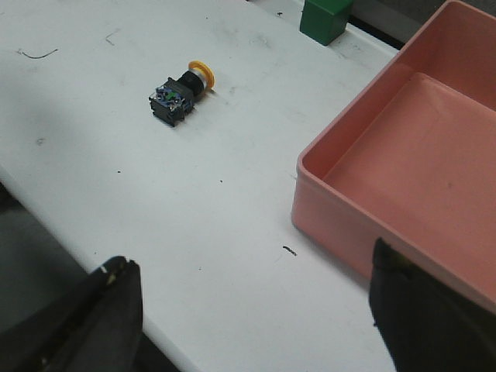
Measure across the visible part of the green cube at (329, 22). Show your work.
Real span: about 6.2 cm
Endpoints: (301, 22), (346, 22)
Span in pixels = 346 - 301 = 45 px
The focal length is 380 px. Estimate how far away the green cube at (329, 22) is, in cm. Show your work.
Depth = focal length * real span / span in pixels = 380 * 6.2 / 45 = 52.4 cm
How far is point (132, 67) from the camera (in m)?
0.485
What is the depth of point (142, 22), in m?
0.534
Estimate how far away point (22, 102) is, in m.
0.440
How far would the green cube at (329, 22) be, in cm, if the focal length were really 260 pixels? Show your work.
Depth = focal length * real span / span in pixels = 260 * 6.2 / 45 = 35.8 cm
